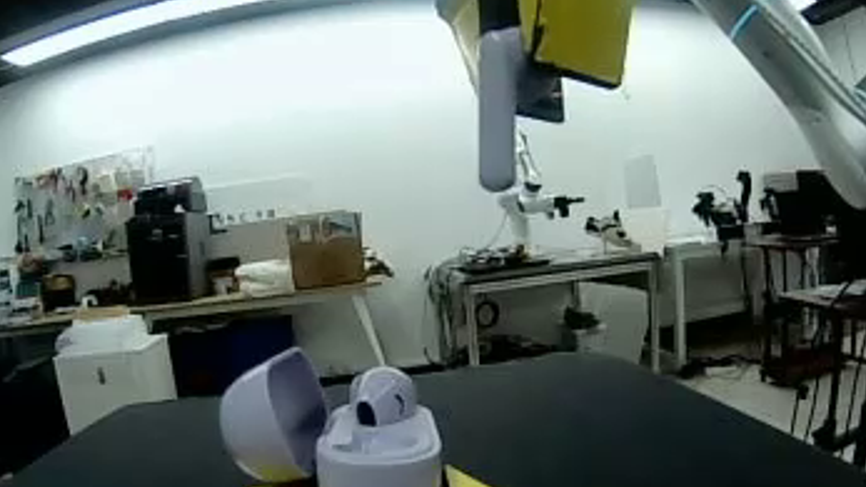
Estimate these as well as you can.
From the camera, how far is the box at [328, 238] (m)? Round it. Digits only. 2.44
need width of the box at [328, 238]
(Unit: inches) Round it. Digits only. 13
